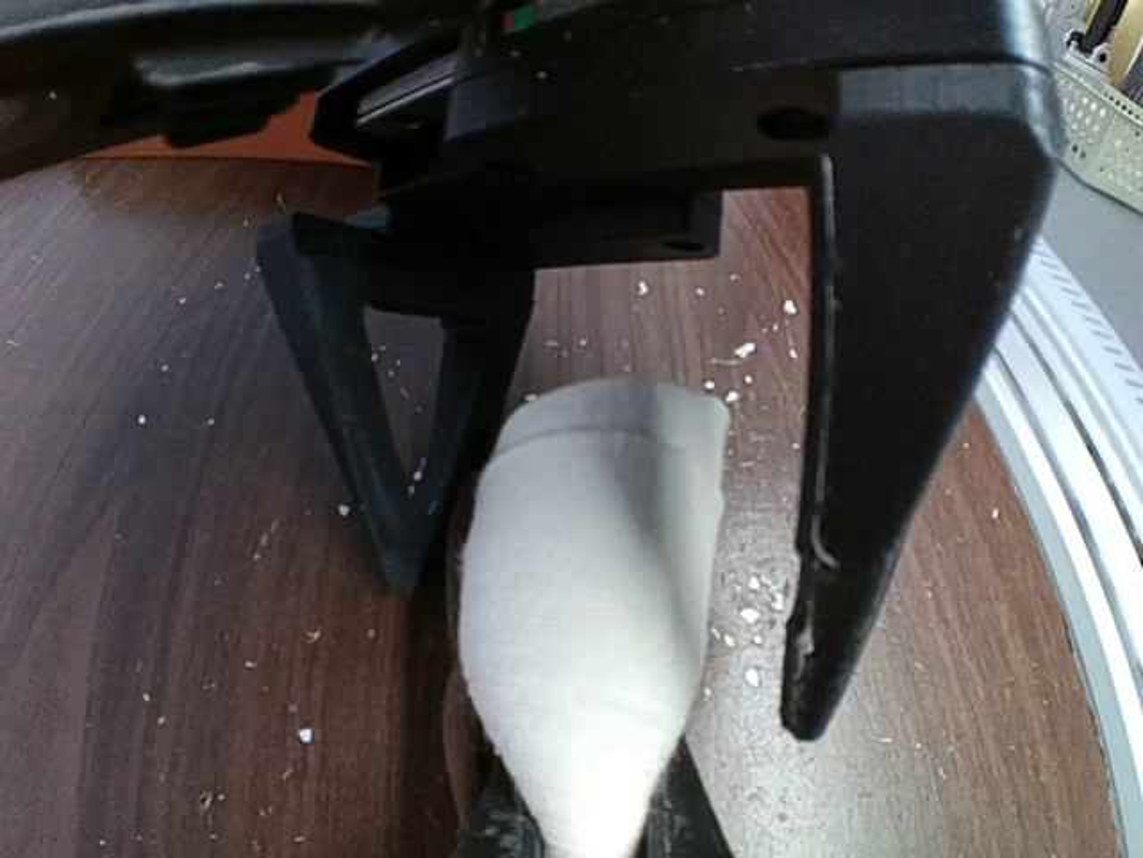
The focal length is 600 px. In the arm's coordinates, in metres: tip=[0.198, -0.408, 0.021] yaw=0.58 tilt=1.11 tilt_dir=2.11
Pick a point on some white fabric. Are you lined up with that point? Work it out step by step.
White fabric: at (590, 553)
Where the gripper would land if lowered vertically: (593, 753)
Offset right in the picture ≈ -0.003 m
Offset up in the picture ≈ 0.023 m
Picture right, in the arm's axes = (cos(yaw), sin(yaw)) = (cos(0.58), sin(0.58)) = (0.836, 0.548)
Picture up, in the arm's axes = (-sin(yaw), cos(yaw)) = (-0.548, 0.836)
Move = offset right × picture right + offset up × picture up = -0.003 × (0.836, 0.548) + 0.023 × (-0.548, 0.836) = (-0.015, 0.018) m
Goal = tip + move = (0.198, -0.408) + (-0.015, 0.018) = (0.183, -0.390) m
Distance to move = √((-0.015)² + 0.018²) = 0.023 m
Lined up (within 0.02 m)? 0.023 ≥ 0.02, so no
